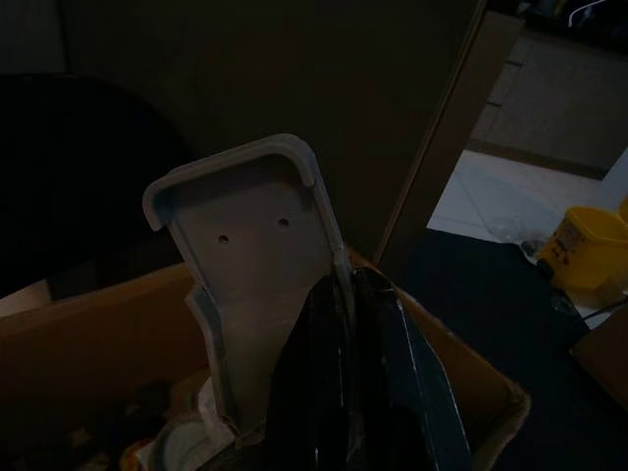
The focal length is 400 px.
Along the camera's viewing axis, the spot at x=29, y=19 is 17.4 in out.
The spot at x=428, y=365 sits 2.9 in from the camera.
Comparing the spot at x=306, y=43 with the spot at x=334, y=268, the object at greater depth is the spot at x=306, y=43.
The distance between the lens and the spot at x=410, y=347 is 2.9 in.
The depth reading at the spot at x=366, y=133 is 22.2 in.
